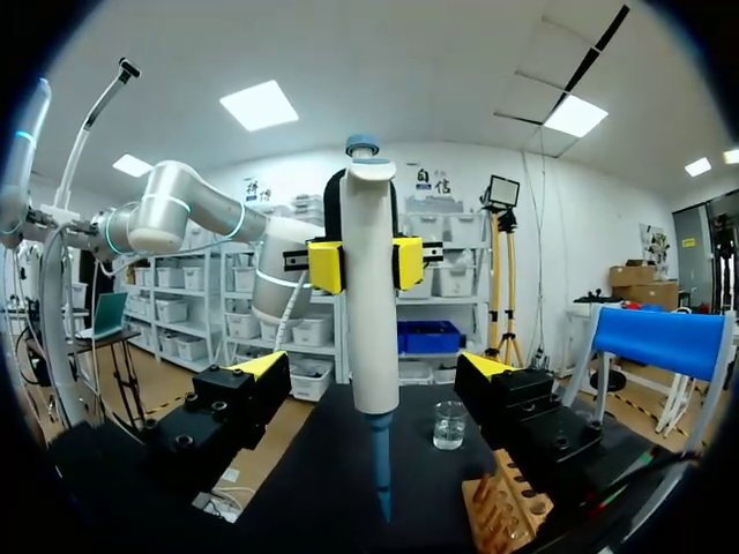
[request] How far into the scene is the spot at pixel column 178, row 203, counting from the camera? Round it.
[reply] 1 ft
[request] How far into the scene is the spot at pixel column 398, row 194, counting from the camera? Round it.
[reply] 8 ft
[request] How far into the scene is the spot at pixel column 537, row 275, counting from the camera? Round it.
[reply] 7 ft
[request] How far into the scene is the spot at pixel column 239, row 165, counting from the camera? Round it.
[reply] 9 ft
[request] How far into the scene is the spot at pixel column 196, row 142, counting from the camera? Round it.
[reply] 7 ft
